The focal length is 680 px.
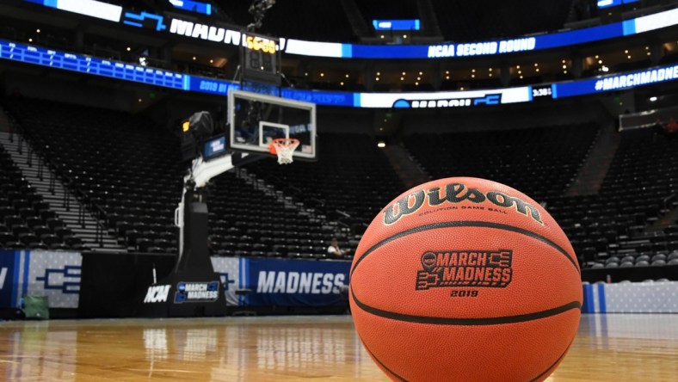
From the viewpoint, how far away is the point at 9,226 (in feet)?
43.6

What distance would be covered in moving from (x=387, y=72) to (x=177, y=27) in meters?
9.68

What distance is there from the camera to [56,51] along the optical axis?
19.5 metres

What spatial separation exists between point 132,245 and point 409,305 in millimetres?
13495

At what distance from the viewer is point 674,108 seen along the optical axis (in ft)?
76.0

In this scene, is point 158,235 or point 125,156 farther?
point 125,156

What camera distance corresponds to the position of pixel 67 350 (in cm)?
424

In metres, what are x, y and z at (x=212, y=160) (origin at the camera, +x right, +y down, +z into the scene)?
(-2.25, -0.54, 12.04)

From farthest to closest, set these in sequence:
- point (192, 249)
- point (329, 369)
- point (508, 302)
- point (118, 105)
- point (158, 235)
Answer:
point (118, 105), point (158, 235), point (192, 249), point (329, 369), point (508, 302)

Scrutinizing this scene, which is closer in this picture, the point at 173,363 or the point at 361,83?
the point at 173,363

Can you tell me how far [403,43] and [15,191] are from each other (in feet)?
52.4

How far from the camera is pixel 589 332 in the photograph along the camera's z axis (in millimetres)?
6535

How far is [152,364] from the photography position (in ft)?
10.7

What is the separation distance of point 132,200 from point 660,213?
46.3ft

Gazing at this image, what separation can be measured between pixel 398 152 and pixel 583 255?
10.3 meters

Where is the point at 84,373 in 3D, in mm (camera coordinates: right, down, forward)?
(-1050, 755, 2791)

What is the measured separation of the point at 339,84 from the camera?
26.6m

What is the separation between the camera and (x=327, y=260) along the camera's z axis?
15.0m

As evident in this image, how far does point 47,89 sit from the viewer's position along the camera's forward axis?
2219 cm

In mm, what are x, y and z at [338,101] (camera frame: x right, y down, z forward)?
(-16, -3283, 24672)

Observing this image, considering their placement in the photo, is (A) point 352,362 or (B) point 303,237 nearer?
(A) point 352,362

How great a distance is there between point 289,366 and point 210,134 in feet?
32.2

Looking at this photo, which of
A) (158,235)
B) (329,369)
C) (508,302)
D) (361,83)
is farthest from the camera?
(361,83)
